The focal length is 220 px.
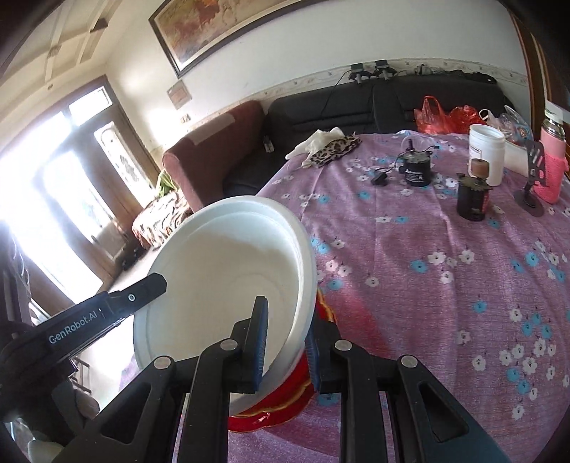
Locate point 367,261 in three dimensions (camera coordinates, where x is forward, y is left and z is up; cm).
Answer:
(29.1, -12.1, -2.2)

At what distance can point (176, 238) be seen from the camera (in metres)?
0.173

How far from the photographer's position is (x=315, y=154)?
0.554m

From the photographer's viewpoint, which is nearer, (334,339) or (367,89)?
(334,339)

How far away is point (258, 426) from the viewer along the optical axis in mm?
145

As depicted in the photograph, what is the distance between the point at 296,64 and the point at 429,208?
1.660 meters

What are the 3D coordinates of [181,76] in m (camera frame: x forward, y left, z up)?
(1.616, 1.056, 1.791)

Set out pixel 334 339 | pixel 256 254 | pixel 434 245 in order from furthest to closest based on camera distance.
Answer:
pixel 434 245, pixel 256 254, pixel 334 339

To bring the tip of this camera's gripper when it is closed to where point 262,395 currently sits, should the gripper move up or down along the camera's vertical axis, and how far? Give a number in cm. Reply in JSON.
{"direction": "down", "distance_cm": 2.9}

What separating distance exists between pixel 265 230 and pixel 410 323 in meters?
0.191

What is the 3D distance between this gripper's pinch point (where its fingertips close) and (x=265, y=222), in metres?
0.059

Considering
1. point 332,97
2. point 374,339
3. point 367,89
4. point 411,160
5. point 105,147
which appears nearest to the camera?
point 374,339

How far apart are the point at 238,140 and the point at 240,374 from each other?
1658mm

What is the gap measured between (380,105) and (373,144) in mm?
855

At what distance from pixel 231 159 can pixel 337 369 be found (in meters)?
1.580

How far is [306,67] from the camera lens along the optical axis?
1.265 metres

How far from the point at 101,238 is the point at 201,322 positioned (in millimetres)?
3097

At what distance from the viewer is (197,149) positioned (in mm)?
1195

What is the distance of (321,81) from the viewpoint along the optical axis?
1.308 meters

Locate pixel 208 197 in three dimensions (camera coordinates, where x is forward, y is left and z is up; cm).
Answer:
(136.7, 47.8, 32.2)

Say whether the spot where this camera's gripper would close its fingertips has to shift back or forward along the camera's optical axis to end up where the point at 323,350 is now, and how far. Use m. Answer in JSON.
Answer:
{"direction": "back", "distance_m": 0.051}

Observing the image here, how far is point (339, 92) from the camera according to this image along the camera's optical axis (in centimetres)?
117.3

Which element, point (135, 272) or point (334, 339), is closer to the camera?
point (334, 339)

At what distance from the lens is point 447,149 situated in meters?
0.388

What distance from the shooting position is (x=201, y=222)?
0.563ft

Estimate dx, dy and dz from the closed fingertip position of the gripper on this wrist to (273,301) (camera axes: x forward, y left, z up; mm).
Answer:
(24, 7, -3)

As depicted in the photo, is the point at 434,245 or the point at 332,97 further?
the point at 332,97
